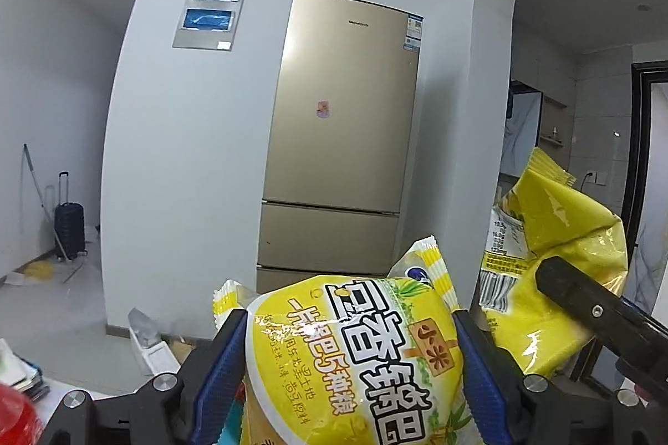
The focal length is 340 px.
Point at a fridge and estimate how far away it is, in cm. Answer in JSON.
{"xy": [348, 72], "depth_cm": 117.3}
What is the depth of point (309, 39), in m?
1.12
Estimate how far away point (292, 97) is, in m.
1.15
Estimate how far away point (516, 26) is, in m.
1.78
